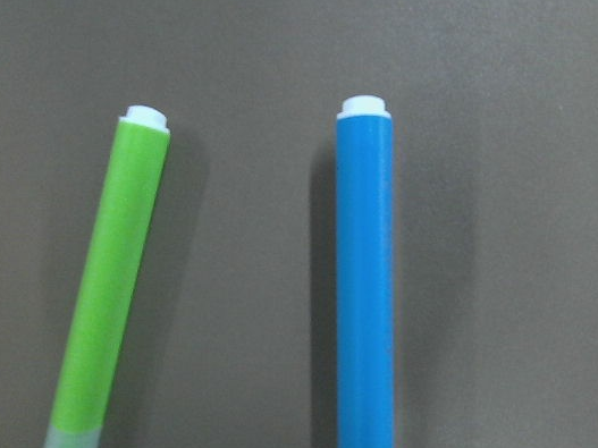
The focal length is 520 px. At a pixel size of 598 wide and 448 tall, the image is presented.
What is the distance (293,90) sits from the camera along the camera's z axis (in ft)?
0.562

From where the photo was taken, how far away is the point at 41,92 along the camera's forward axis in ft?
0.574

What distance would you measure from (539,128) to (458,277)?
2.18 inches

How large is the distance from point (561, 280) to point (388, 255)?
6.7 cm

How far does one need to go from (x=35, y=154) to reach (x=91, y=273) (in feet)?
0.149

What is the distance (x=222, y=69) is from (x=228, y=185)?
38 millimetres

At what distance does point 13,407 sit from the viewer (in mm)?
178

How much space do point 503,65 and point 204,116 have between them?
10.0cm

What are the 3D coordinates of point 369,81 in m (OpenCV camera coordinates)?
(0.023, -0.047, 0.170)

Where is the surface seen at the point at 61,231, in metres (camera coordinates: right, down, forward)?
(-0.078, 0.003, 0.175)

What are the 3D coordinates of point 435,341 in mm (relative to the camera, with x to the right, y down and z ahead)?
(44, 38, 171)

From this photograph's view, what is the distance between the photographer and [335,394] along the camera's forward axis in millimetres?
173

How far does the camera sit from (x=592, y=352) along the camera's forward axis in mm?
168

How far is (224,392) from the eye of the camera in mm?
174

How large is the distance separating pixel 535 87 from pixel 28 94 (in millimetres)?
167

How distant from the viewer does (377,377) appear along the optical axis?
141 mm

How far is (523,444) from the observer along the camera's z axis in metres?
0.169

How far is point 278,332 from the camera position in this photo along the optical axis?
0.568 ft
